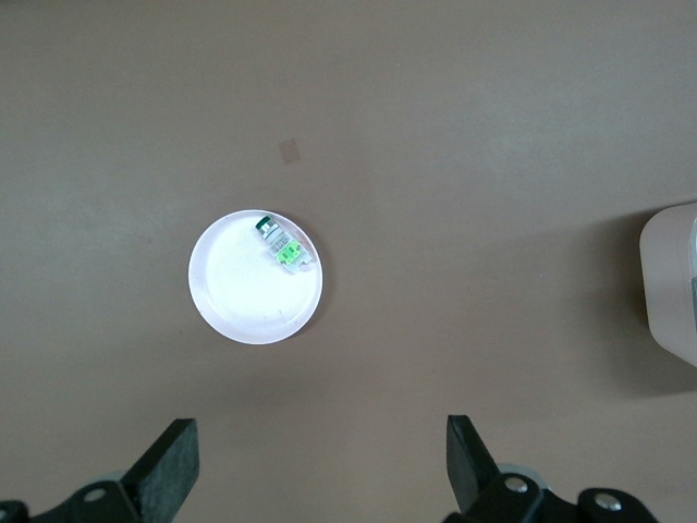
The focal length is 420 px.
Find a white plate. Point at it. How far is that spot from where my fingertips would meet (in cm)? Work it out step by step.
Where the fingertips would meet: pixel (325, 425), depth ≈ 16.4 cm
White plate: pixel (257, 304), depth ≈ 59.5 cm
Forward = object depth - fingertip depth = 59.5 - 16.4 = 43.1 cm
Right of the fingertips ≈ -12.3 cm
Down from the fingertips ≈ -0.8 cm
Distance = sqrt(forward^2 + right^2 + down^2) = sqrt(43.1^2 + (-12.3)^2 + (-0.8)^2) = 44.8 cm
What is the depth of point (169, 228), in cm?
59.1
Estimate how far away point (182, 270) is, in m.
0.597
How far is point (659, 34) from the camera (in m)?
0.531
